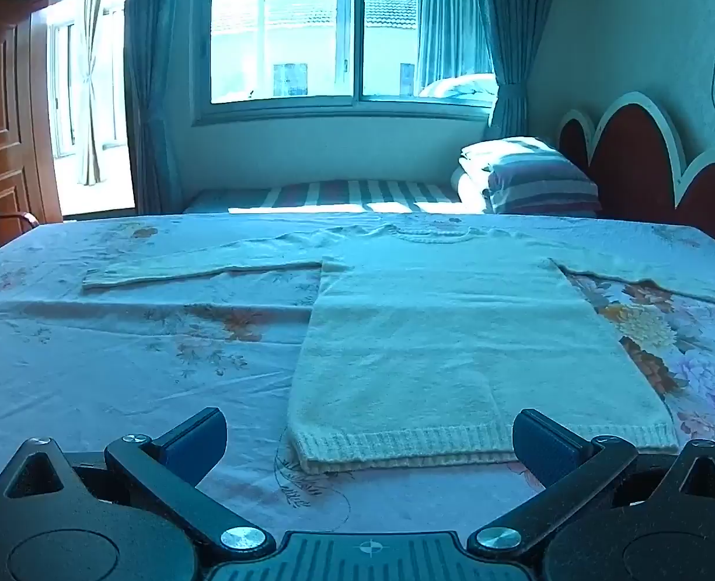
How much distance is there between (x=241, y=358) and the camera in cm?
43.7

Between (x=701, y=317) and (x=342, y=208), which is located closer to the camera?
(x=701, y=317)

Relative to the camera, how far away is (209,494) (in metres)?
0.278

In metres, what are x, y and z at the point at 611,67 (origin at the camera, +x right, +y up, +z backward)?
(1.185, 1.070, -1.601)

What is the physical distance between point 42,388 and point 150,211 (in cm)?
196.5

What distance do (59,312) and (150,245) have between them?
10.40 inches

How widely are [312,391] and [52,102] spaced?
15.349ft

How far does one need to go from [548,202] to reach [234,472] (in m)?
1.603

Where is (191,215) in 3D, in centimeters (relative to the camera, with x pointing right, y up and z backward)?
(-36.7, 16.8, -90.8)

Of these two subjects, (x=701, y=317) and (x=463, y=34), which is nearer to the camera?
(x=701, y=317)

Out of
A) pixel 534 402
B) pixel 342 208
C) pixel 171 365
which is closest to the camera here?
pixel 534 402

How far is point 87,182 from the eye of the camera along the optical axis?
3496 millimetres

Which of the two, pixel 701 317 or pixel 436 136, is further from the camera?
pixel 436 136

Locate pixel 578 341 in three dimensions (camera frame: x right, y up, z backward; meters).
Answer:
(0.254, -0.057, -0.454)

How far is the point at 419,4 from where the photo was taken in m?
2.021

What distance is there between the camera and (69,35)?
3.025m

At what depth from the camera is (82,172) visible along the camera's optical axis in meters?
3.476

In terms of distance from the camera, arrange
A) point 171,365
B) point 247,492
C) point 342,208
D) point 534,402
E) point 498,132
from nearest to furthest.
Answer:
point 247,492 → point 534,402 → point 171,365 → point 342,208 → point 498,132

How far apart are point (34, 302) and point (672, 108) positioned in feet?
6.540

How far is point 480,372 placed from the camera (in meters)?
0.409

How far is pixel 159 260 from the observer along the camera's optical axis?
0.669m

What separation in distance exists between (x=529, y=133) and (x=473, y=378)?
2139 mm

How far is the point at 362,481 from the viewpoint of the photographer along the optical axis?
29.8cm
